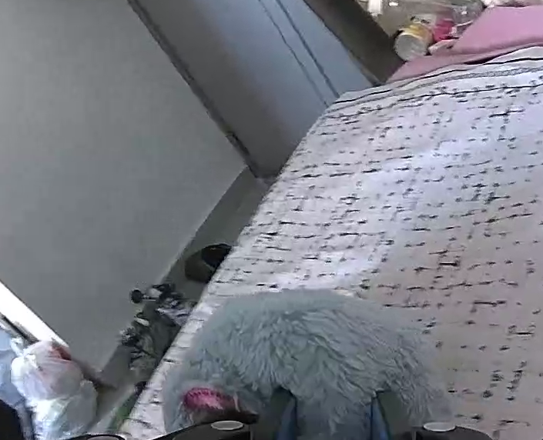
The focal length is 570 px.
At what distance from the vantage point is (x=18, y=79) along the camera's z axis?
1537 millimetres

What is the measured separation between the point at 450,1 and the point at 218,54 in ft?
3.157

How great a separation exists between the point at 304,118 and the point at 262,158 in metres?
0.300

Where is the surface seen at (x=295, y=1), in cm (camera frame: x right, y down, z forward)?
(5.7, -61.7, 154.6)

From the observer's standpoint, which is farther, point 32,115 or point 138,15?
point 138,15

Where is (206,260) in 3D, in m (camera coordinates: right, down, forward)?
(-0.201, 0.122, 1.757)

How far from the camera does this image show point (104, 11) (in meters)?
1.754

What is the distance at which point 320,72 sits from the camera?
5.544ft

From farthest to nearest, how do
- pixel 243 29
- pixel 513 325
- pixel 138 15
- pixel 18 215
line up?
pixel 138 15, pixel 243 29, pixel 18 215, pixel 513 325

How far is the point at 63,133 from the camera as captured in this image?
64.72 inches

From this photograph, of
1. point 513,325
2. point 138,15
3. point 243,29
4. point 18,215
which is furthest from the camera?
point 138,15

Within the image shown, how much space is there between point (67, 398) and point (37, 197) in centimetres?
58.8

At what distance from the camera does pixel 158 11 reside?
1824 millimetres

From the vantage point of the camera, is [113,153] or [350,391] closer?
[350,391]

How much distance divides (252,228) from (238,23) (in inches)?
41.81

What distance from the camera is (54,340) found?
5.257ft

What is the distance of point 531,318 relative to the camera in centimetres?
43.6

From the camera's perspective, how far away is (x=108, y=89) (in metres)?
1.768

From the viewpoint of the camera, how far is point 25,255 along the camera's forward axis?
5.041 ft

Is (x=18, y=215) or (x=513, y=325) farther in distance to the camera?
(x=18, y=215)

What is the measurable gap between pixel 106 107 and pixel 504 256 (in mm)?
1507

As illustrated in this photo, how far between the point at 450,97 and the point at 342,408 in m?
0.727

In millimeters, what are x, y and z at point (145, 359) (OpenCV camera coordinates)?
(-354, 382, 1545)
